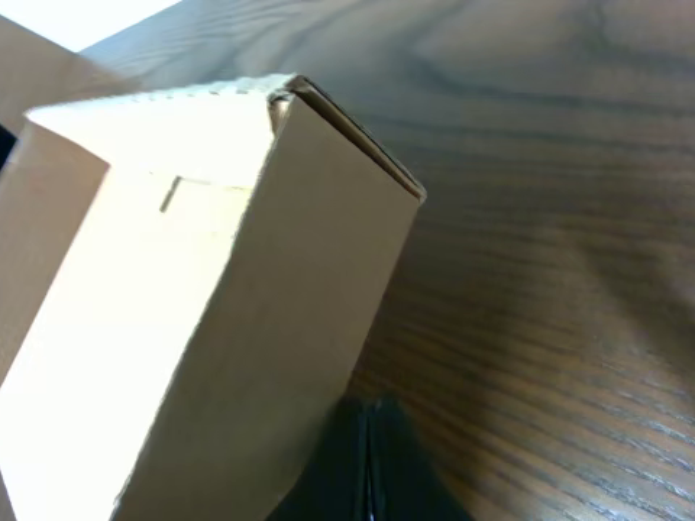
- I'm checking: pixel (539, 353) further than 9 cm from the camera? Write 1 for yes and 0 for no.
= 1
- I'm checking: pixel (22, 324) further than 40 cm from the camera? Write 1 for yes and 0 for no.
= 0
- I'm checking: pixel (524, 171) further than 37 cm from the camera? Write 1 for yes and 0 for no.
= 0
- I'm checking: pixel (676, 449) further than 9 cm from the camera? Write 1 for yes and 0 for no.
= 1
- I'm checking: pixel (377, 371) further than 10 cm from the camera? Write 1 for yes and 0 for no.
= 1
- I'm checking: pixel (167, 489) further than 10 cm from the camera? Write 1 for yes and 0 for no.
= 0
